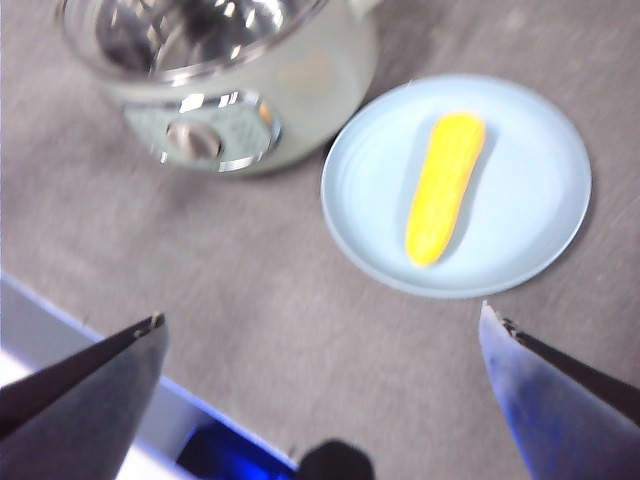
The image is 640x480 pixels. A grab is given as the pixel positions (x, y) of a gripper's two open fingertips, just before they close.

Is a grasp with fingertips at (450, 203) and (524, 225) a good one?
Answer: No

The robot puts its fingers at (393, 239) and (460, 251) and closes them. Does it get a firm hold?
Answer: No

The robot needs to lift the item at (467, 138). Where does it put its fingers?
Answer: [[407, 189], [477, 205]]

